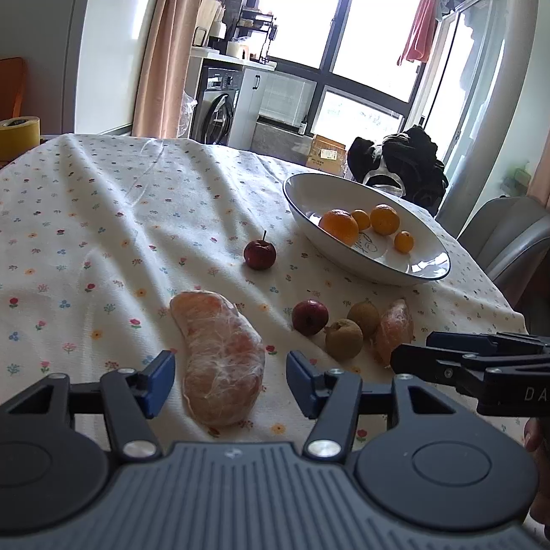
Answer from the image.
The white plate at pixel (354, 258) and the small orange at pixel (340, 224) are 1.9 inches apart.
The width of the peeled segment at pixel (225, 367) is 1.7 inches.
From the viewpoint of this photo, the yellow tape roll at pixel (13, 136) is 12.9 inches away.
